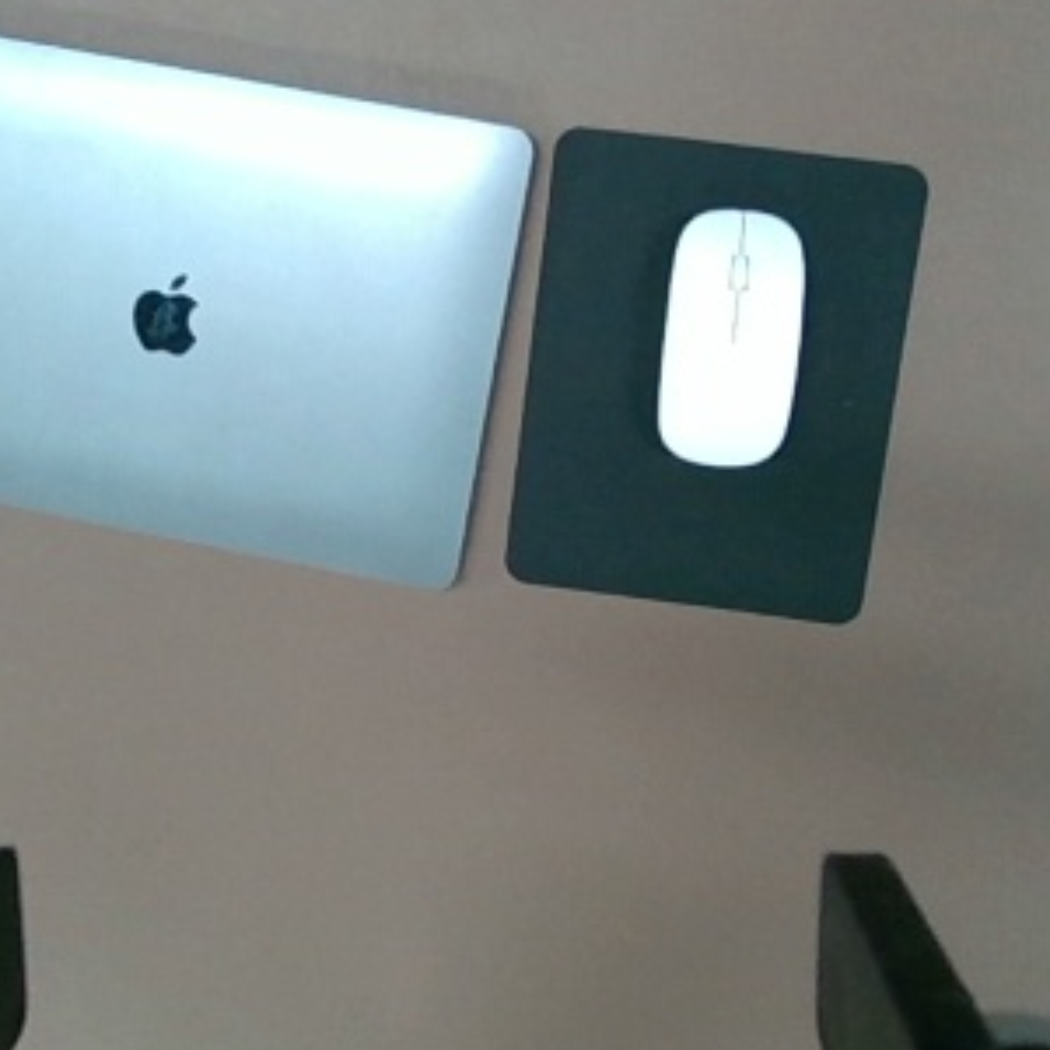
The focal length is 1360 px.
With the gripper opened to 1.4 in, will the white mouse fit between the fingers?
No.

Guess the length of the white mouse. No need to be exact. Answer in a sentence.
The longest visible dimension of the white mouse is 4 in.

Report the point-to-point distance between the silver laptop at x=187, y=306 and the white mouse at x=740, y=257. No need to be exact. Answer in a sentence.
The silver laptop at x=187, y=306 and the white mouse at x=740, y=257 sit about 10 in from each other.

